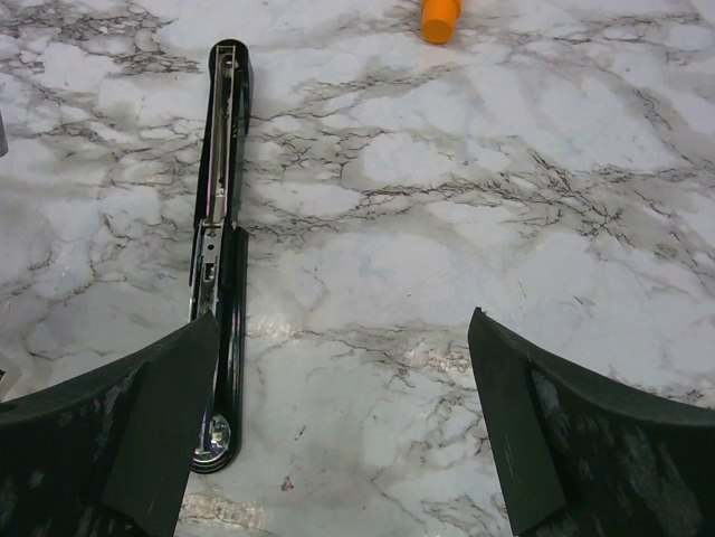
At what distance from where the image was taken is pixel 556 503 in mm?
85

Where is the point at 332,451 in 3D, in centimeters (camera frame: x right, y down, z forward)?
(-1.7, 10.8, 26.2)

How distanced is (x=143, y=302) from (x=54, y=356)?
0.207 feet

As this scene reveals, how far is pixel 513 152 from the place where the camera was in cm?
32.0

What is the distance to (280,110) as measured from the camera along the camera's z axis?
1.076ft

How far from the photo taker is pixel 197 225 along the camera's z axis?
27.3 cm

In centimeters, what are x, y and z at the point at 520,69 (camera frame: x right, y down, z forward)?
(12.5, -15.7, 34.1)

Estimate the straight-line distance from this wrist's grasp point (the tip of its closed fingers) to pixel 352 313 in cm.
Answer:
13.7

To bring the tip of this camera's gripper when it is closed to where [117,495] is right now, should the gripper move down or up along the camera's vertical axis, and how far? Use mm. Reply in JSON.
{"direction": "down", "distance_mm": 26}

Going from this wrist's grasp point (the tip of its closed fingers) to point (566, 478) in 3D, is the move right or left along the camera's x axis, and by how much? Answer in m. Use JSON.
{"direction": "right", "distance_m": 0.044}

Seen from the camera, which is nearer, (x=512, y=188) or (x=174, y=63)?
(x=512, y=188)

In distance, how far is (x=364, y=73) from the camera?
0.338 meters

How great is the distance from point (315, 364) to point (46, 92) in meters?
0.292

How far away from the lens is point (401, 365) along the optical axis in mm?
276

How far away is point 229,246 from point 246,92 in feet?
0.386

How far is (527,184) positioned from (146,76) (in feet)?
0.980

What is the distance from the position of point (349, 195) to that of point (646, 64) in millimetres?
262

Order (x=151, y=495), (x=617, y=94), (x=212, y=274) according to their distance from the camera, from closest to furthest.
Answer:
(x=151, y=495) → (x=212, y=274) → (x=617, y=94)

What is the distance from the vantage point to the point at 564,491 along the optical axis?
0.267 ft

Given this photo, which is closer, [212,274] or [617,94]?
[212,274]

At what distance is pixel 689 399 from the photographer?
0.891 ft

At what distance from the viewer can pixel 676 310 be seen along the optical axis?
28.8 centimetres

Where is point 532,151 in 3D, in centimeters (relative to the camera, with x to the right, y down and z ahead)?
(12.6, -8.7, 32.0)

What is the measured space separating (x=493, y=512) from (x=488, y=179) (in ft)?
0.706

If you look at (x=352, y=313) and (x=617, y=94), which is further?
(x=617, y=94)

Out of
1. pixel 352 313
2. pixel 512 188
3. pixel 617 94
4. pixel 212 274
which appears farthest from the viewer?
pixel 617 94

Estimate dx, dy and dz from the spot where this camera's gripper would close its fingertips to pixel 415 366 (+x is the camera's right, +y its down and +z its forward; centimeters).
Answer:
(4.0, 4.0, 12.7)
